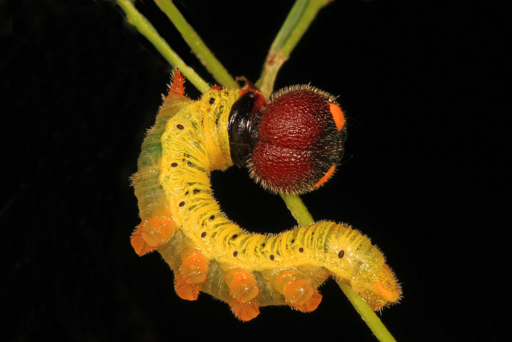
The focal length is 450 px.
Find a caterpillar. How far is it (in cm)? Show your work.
Location: (276, 163)
Endpoints: (161, 106), (374, 309)
Size in the image = sqrt((374 - 161)**2 + (309 - 106)**2) = 294 px
Physical size ~ 1.3 cm
Distance = focal length * physical size / size in the image = 450 * 1.3 / 294 = 2.0 cm
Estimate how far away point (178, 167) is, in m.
0.021
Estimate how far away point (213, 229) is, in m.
0.021
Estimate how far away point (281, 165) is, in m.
0.020
